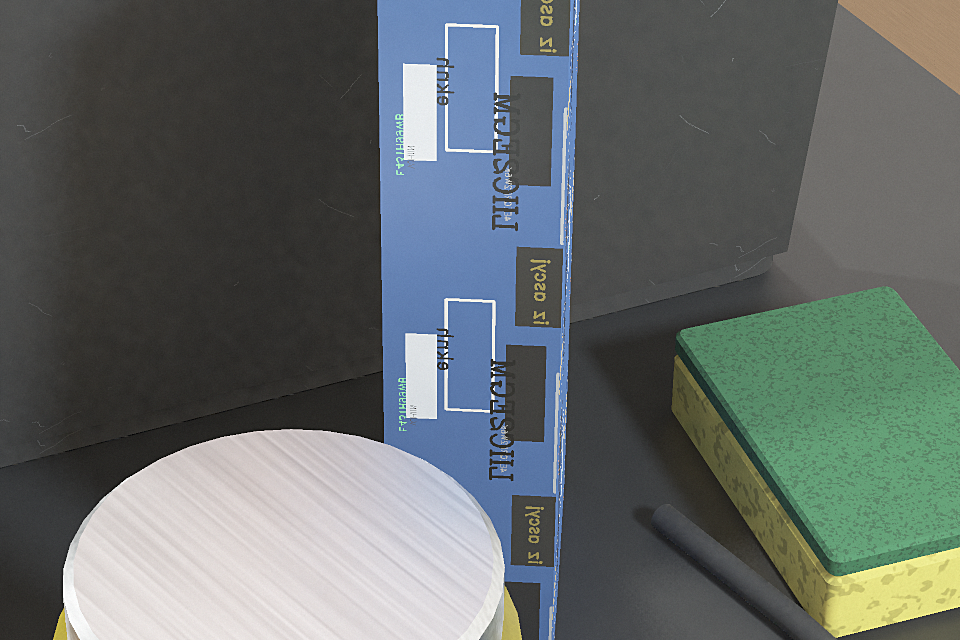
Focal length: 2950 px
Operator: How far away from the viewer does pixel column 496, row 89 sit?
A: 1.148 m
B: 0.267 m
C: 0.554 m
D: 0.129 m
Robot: C
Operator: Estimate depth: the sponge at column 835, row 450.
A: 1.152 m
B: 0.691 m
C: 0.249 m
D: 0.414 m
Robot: B
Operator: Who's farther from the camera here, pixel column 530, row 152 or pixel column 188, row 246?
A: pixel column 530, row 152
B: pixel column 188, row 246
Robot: B
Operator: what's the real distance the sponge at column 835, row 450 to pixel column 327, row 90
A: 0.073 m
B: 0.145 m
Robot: B
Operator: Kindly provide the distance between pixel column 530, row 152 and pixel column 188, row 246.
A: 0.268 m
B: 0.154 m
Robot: B
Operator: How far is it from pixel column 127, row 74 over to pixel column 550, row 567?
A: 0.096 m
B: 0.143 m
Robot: B
